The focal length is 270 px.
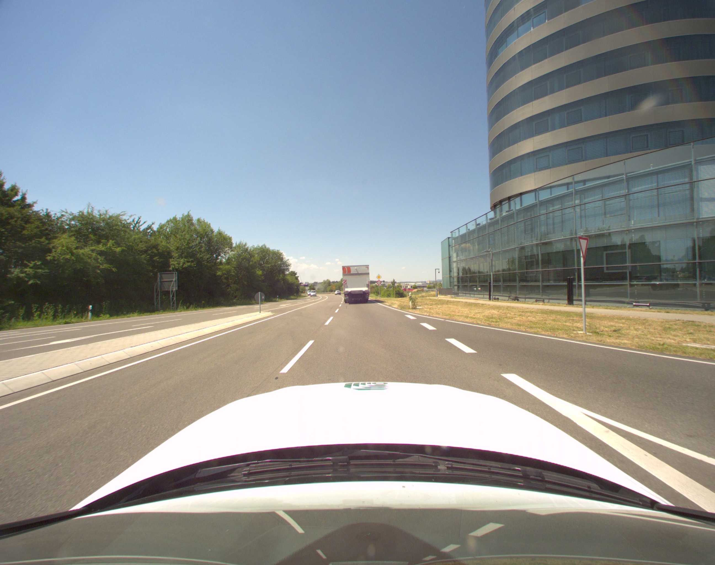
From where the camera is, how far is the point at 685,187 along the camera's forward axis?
15.0m

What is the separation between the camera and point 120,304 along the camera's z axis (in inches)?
1005

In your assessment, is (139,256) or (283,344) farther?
(139,256)

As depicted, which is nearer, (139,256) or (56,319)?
(56,319)

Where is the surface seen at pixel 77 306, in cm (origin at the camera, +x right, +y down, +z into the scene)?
(-2168, 195, 2034)

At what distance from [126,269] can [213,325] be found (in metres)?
23.2

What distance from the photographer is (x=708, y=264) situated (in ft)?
47.6

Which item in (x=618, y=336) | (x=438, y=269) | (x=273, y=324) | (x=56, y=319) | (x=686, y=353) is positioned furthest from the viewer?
(x=438, y=269)

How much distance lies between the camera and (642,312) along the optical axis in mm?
12916

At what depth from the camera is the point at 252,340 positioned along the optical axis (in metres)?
7.70

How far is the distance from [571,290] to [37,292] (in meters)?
39.0

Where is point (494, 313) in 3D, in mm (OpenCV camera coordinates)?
(6342, 1534, 12833)

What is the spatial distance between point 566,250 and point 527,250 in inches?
139

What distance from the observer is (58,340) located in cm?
886

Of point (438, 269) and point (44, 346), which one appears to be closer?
point (44, 346)

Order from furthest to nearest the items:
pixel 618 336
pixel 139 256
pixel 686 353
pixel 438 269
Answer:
1. pixel 438 269
2. pixel 139 256
3. pixel 618 336
4. pixel 686 353

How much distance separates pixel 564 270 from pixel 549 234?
3.28 meters

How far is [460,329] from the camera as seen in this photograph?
857 cm

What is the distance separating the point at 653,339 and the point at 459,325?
4873mm

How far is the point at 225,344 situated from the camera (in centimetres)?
715

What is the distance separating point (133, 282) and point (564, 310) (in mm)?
36807

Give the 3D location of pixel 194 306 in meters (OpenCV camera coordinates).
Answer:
(-19.54, 2.95, 31.08)

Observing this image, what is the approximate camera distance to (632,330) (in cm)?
826
